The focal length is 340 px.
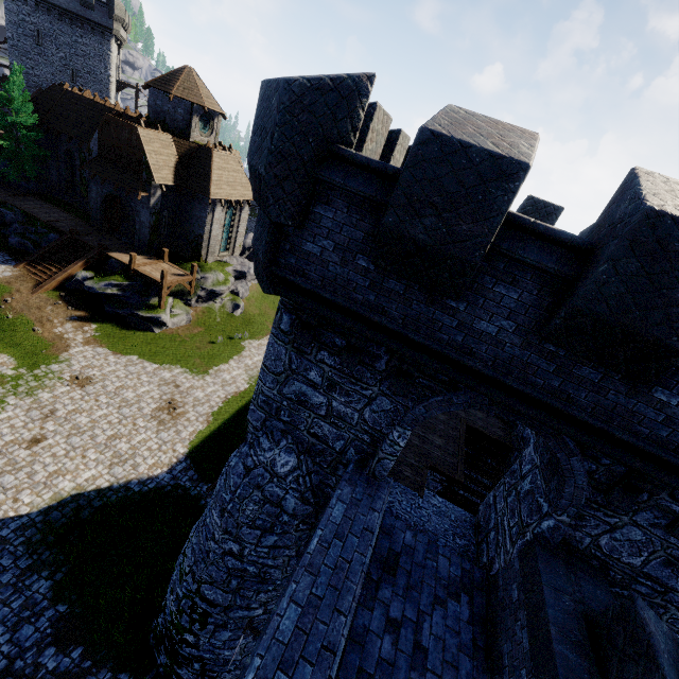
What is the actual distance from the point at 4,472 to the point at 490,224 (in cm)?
2060

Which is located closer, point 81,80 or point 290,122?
point 290,122

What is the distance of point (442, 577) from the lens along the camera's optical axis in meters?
6.88

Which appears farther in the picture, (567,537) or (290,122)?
(567,537)

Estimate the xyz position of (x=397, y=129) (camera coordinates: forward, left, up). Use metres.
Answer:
(8.77, -1.49, 5.41)

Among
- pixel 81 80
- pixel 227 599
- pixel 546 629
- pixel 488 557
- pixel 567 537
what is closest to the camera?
pixel 546 629

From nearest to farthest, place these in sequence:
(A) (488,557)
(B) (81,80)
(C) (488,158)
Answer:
(C) (488,158) < (A) (488,557) < (B) (81,80)

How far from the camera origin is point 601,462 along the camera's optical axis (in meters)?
5.57

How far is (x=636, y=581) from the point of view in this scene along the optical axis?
6062mm

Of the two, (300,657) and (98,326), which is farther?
(98,326)

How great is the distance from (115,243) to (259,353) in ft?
48.7

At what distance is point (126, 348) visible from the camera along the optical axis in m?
23.7

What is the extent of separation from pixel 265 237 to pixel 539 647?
749cm

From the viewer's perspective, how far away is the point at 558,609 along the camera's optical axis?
5.24 metres

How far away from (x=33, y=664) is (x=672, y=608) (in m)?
17.1

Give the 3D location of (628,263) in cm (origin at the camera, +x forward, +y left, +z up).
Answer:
(376, -320, 84)

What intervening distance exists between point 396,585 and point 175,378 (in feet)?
67.1

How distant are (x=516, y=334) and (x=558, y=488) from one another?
3381mm

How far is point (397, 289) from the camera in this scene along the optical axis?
17.4 feet

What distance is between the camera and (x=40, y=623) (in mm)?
11469

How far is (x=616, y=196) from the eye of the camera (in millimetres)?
4387

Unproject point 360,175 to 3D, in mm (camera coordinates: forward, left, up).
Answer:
(4949, -302, 2390)

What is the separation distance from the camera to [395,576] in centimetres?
660
